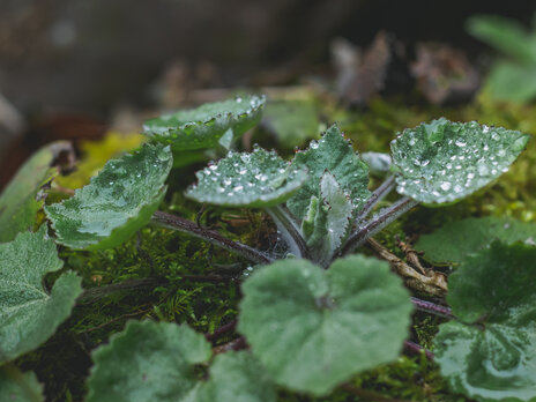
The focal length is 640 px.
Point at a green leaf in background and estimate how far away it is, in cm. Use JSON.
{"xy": [518, 327], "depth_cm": 15.6}
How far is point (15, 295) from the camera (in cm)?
16.5
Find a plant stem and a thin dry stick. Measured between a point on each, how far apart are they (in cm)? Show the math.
Plant stem: pixel (209, 237), depth ≈ 17.2 cm
Thin dry stick: pixel (410, 273), depth ≈ 17.8 cm
Difference in the image plane ≈ 5.6 cm
Depth difference = 17.8 - 17.2 = 0.6 cm
Total distance = sqrt(difference in the image plane^2 + depth difference^2) = sqrt(5.6^2 + 0.6^2) = 5.6 cm
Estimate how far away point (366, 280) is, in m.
0.142
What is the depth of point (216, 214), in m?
0.203
